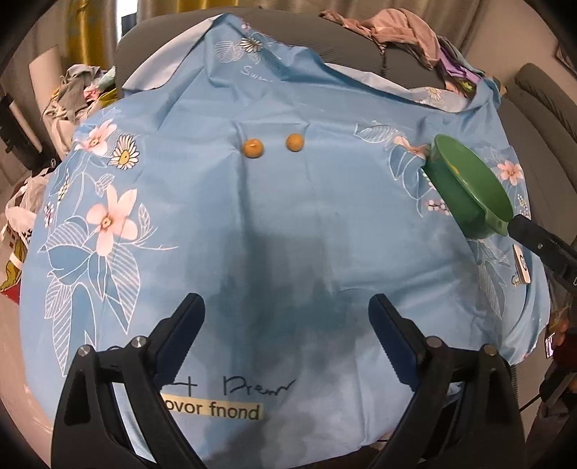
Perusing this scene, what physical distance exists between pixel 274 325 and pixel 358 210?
0.554ft

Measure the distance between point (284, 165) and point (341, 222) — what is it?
0.107 metres

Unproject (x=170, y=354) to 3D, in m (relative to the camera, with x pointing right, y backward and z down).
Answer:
(-0.046, -0.068, 0.046)

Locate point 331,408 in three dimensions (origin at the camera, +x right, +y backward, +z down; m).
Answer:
(0.033, -0.133, 0.137)

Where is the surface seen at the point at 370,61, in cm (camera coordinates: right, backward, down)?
(23.8, -46.6, -51.3)

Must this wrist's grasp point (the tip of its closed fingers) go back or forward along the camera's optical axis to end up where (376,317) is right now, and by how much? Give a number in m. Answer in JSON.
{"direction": "back", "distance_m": 0.032}

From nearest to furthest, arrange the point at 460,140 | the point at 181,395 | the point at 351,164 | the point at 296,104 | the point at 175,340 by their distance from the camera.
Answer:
the point at 175,340
the point at 181,395
the point at 351,164
the point at 296,104
the point at 460,140

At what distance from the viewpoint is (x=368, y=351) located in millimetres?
155

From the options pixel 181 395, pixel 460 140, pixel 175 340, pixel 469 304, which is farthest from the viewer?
pixel 460 140

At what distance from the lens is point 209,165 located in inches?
9.20

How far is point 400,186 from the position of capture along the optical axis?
30.6 cm

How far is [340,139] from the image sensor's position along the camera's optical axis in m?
0.321

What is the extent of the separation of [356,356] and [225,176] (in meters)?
0.212

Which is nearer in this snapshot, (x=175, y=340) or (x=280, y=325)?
(x=175, y=340)

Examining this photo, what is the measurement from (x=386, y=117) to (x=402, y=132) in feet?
0.211

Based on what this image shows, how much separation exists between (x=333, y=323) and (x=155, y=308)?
0.152 metres

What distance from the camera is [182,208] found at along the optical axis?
0.218 m

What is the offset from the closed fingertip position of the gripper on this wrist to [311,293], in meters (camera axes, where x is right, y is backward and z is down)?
(0.020, -0.065, 0.018)

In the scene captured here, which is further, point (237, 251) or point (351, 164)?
point (351, 164)

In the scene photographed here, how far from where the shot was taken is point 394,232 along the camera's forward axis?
0.253 meters

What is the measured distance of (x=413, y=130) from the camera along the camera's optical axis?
0.430 meters

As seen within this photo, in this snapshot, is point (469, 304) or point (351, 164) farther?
point (351, 164)

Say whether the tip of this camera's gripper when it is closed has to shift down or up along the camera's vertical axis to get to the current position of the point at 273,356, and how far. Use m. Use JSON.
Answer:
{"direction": "down", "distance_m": 0.056}

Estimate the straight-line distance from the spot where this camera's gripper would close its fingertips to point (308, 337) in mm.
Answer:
52

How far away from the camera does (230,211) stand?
0.693 ft

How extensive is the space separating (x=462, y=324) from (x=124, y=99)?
29.06 inches

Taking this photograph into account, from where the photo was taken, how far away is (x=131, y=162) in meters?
0.237
